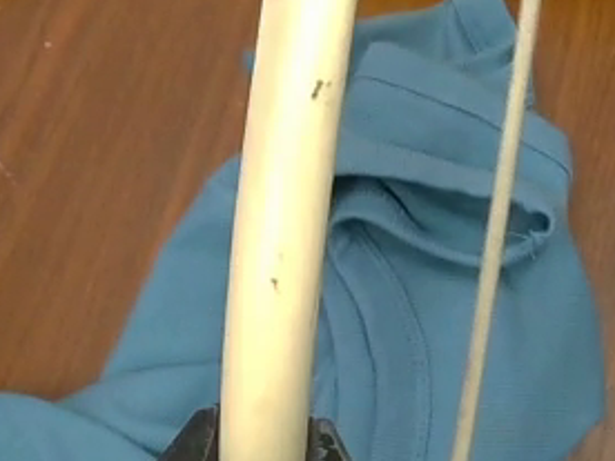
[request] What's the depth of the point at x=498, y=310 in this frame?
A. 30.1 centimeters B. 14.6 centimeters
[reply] A
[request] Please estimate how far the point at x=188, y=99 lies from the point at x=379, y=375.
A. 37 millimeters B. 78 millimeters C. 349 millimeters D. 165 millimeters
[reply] D
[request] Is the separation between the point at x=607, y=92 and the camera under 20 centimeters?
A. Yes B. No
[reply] B
